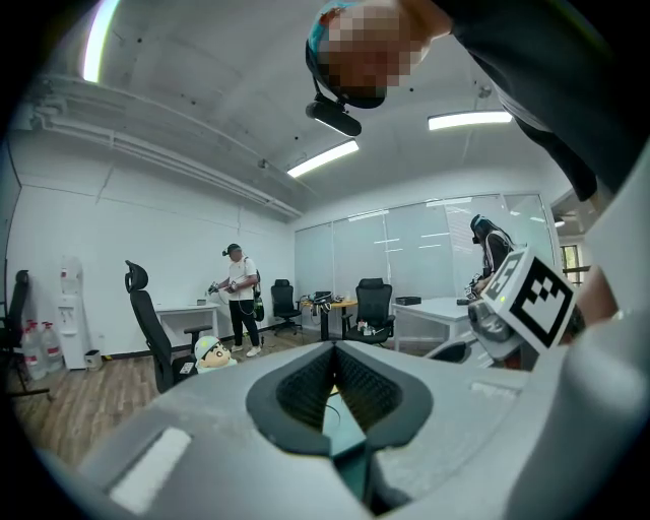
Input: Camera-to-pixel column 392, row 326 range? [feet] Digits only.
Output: 5.7
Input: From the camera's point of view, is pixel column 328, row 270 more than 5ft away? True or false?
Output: True.
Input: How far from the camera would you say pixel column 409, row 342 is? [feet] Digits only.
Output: 7.2
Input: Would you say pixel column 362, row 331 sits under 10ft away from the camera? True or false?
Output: True.
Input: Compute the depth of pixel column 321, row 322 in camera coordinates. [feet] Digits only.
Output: 7.7
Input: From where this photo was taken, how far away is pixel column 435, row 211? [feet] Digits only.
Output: 7.0
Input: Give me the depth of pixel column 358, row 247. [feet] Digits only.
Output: 9.1
